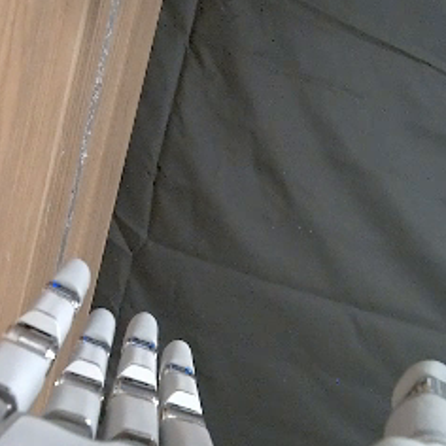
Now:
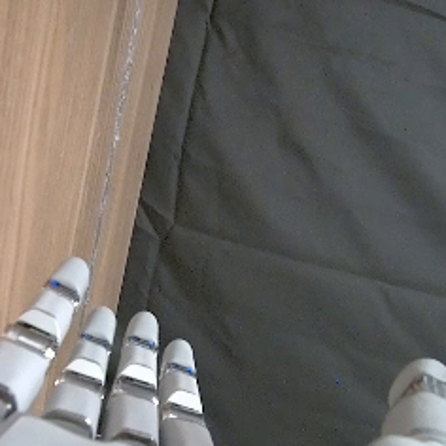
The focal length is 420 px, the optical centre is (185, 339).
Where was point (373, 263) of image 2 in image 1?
[341, 287]
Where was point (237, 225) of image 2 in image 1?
[210, 245]
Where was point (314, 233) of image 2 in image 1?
[285, 255]
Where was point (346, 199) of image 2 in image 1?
[317, 224]
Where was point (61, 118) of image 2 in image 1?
[16, 138]
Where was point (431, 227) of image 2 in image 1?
[398, 255]
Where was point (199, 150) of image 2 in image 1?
[174, 169]
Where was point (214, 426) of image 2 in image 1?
hidden
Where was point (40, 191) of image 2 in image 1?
out of view
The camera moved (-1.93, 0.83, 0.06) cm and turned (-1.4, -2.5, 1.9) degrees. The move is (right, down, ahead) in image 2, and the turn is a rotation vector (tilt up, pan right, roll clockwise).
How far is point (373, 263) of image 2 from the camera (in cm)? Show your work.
Same point in image 1: (341, 287)
Lens distortion: small, but non-square pixels can throw off triangulation
Depth ≈ 69.8 cm
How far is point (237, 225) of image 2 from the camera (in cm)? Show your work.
Same point in image 1: (210, 245)
Lens distortion: small, but non-square pixels can throw off triangulation
Depth ≈ 67.4 cm
